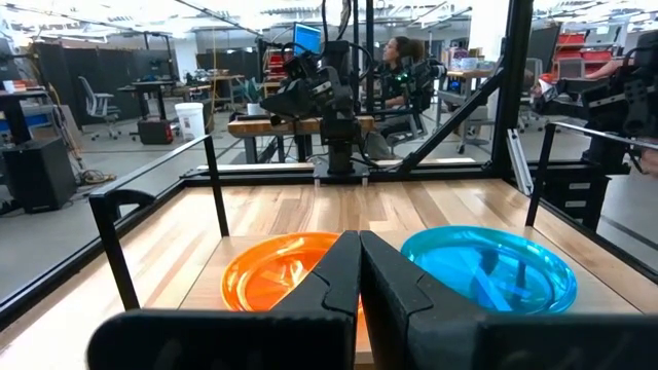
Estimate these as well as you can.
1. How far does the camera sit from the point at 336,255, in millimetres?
84 mm
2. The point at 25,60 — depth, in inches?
149.5 in
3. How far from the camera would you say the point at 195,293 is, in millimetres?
337 mm
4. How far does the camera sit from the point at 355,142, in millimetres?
754 mm
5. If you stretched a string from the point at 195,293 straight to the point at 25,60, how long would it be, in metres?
5.090 m
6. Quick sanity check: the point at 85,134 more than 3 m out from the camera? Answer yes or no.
yes
